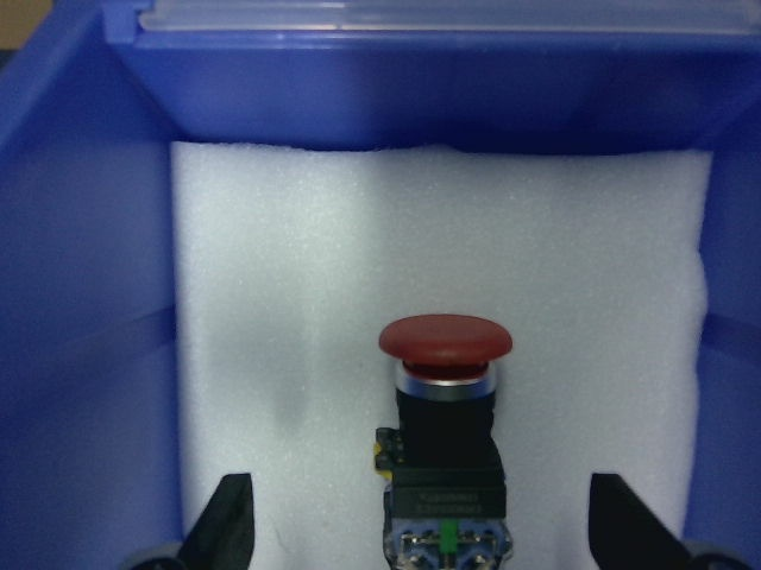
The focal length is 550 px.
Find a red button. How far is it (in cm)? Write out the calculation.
Pixel: (442, 341)
Edges: (379, 341), (511, 341)
Size in pixels = 511 - 379 = 132 px
Physical size ≈ 3.7 cm
Depth = focal length × physical size / size in pixels = 550 × 3.7 / 132 = 15.4 cm
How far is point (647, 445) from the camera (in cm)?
18.4
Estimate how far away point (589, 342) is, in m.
0.18
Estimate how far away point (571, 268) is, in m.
0.18
